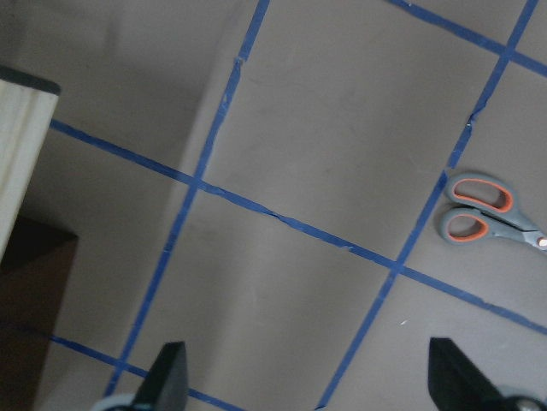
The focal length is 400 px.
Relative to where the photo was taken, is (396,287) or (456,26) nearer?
(456,26)

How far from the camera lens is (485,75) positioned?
392mm

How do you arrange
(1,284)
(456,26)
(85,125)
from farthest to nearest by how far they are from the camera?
(85,125)
(456,26)
(1,284)

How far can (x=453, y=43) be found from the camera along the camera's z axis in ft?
1.27

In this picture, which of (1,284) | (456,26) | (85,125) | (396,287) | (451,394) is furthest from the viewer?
(396,287)

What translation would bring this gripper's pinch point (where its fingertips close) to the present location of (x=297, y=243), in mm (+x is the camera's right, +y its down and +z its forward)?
(13, -16, 274)

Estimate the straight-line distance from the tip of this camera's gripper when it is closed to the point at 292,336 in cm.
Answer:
31.2

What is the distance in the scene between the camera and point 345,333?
17.91 inches

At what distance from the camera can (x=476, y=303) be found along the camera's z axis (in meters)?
0.44

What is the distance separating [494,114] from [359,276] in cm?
21.7

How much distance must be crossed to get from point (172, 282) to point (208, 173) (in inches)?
5.22

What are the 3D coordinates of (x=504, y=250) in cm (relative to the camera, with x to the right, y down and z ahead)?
(24.8, 4.9, 42.9)

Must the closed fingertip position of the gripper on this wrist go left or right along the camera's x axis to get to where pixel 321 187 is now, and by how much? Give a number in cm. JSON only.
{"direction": "right", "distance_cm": 3.7}

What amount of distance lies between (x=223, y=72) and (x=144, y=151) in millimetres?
116

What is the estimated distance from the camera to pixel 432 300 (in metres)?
0.44

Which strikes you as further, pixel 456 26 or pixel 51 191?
pixel 51 191

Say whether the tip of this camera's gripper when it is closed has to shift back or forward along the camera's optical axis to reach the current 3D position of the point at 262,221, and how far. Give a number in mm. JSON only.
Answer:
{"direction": "forward", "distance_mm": 270}

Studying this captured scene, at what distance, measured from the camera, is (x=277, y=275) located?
0.44 metres

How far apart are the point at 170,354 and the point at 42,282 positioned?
325 mm

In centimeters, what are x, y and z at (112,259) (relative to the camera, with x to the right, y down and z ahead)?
(-18.2, 6.0, 44.5)

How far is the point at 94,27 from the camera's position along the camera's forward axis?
39.4 cm

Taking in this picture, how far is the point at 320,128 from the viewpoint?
0.41 meters

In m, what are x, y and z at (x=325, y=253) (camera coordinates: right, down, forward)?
(0.055, 0.053, 0.436)

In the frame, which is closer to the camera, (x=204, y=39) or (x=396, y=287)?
(x=204, y=39)

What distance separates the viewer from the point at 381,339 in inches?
17.92

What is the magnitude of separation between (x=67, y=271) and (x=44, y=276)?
0.158 ft

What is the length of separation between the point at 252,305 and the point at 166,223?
0.13 meters
